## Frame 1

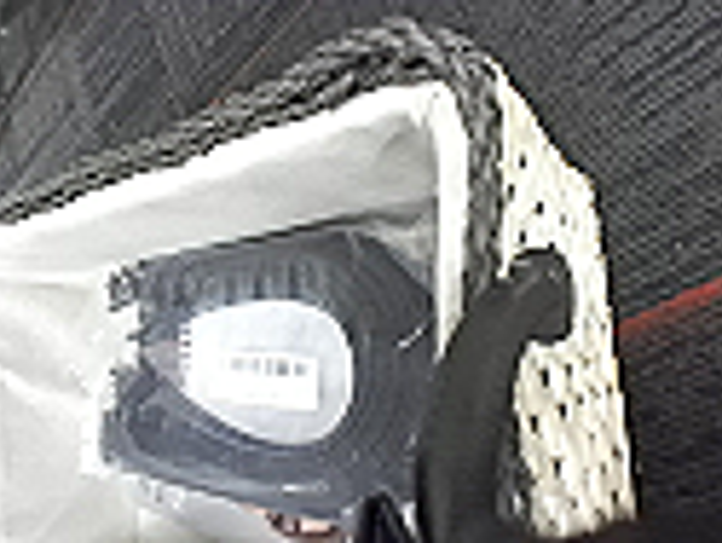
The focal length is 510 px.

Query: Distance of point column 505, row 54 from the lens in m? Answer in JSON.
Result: {"result_m": 0.305}
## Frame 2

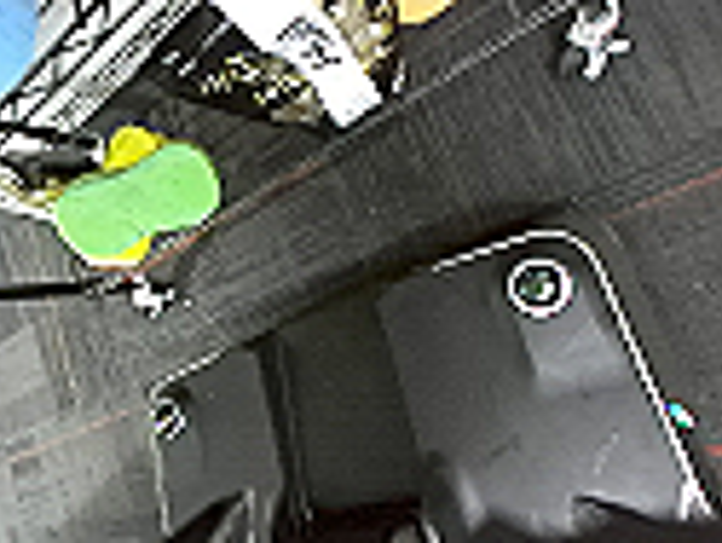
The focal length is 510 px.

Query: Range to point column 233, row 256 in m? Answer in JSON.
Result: {"result_m": 0.997}
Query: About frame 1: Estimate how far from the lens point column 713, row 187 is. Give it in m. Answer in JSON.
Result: {"result_m": 0.243}
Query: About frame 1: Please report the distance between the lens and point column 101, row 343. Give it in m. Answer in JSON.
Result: {"result_m": 0.353}
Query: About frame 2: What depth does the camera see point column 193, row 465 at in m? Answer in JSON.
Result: {"result_m": 0.689}
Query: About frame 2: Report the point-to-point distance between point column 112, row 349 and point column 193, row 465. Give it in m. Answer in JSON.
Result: {"result_m": 0.594}
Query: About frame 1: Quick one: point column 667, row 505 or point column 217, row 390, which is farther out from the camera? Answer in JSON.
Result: {"result": "point column 217, row 390"}
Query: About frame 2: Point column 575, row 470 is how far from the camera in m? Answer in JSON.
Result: {"result_m": 0.466}
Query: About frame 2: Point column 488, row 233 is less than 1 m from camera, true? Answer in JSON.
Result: {"result": true}
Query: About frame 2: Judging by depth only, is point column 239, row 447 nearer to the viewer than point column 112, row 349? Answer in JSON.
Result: {"result": true}
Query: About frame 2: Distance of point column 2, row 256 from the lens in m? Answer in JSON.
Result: {"result_m": 1.340}
